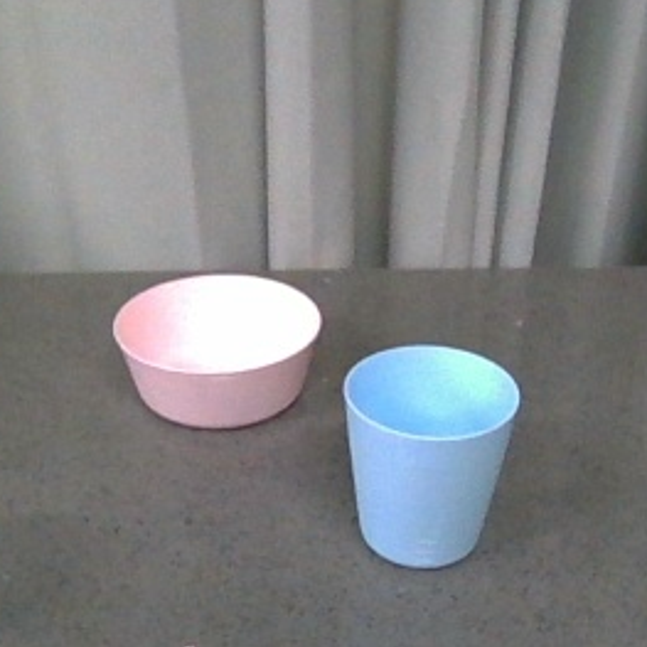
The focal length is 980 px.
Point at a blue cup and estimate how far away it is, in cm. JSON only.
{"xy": [434, 409], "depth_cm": 47.2}
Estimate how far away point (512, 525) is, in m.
0.48
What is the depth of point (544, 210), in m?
0.74
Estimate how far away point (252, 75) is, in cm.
67.3
